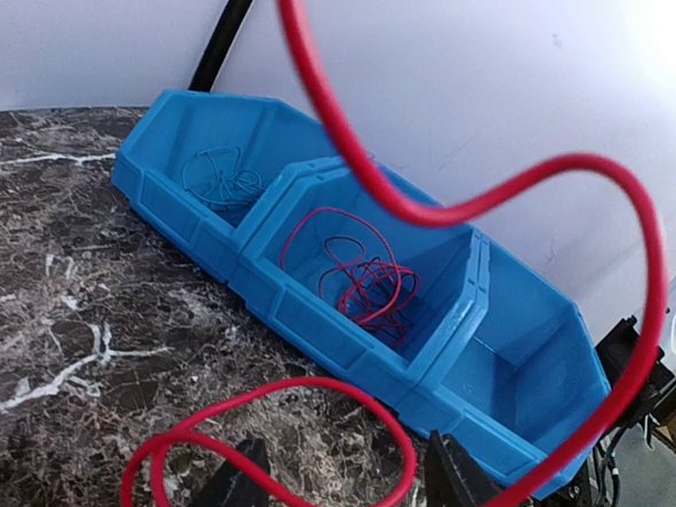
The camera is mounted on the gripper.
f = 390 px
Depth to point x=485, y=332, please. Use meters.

Somewhere near 0.450 m.

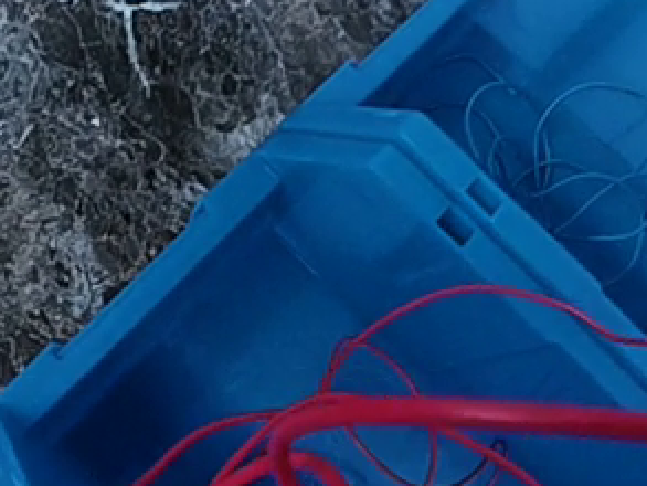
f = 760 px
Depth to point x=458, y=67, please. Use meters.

Somewhere near 0.355 m.

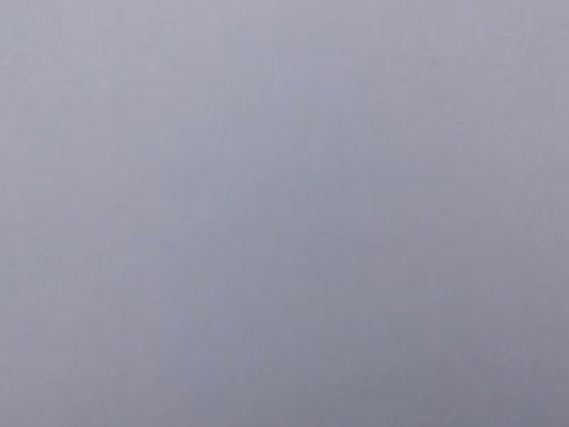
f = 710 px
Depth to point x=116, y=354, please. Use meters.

Somewhere near 0.592 m.

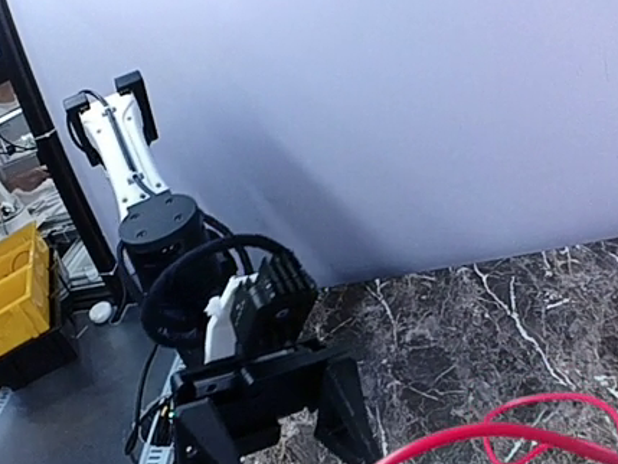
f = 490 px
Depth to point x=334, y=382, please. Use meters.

Somewhere near 0.283 m.

